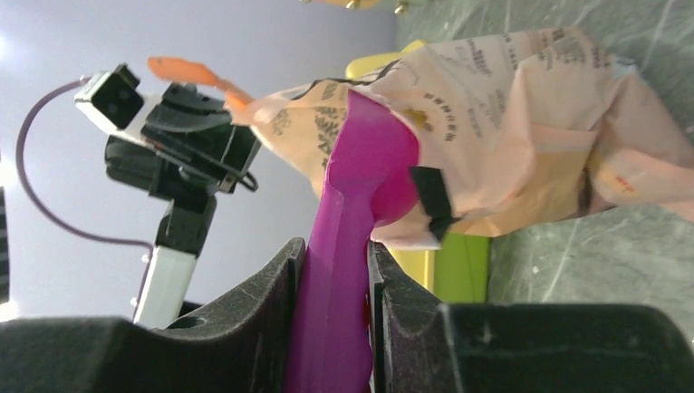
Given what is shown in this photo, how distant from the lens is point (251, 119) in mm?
256

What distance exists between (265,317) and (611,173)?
226 mm

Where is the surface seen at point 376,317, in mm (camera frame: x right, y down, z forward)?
(7, 29, 93)

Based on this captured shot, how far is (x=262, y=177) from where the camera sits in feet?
3.000

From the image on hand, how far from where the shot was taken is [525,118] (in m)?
0.210

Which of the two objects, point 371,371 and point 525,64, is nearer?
point 371,371

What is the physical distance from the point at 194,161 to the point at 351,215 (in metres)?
0.280

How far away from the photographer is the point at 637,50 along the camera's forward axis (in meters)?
0.250

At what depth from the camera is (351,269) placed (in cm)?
12.4

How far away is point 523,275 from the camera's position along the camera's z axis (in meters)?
0.368

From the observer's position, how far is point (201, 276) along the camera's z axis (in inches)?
36.47

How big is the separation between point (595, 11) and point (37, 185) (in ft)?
3.520

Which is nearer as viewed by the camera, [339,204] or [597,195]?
[339,204]

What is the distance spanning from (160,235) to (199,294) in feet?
1.629

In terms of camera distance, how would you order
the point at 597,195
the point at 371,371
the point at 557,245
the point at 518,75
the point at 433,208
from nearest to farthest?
the point at 371,371 < the point at 433,208 < the point at 518,75 < the point at 597,195 < the point at 557,245

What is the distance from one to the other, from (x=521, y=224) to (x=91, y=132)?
36.95 inches

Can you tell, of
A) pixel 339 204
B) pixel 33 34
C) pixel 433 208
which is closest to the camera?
pixel 339 204

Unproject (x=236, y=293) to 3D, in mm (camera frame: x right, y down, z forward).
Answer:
(-26, 23, 93)

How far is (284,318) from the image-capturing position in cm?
9.8

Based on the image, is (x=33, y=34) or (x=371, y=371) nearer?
(x=371, y=371)

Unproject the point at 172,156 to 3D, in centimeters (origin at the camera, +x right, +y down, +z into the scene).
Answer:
(-16.6, -3.8, 37.7)

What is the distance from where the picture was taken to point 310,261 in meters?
0.129

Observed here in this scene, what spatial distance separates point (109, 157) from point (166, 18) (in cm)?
56.7
